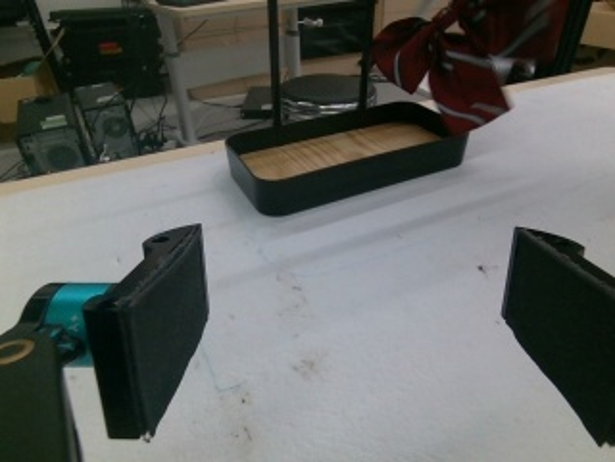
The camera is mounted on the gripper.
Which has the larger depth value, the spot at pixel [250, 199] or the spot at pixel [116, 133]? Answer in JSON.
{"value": "spot at pixel [116, 133]"}
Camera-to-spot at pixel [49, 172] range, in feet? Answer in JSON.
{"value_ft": 4.4}
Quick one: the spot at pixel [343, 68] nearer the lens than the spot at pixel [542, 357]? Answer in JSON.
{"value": false}
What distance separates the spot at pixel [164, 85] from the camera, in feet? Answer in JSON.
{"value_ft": 8.4}
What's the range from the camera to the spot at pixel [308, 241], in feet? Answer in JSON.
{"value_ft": 1.0}
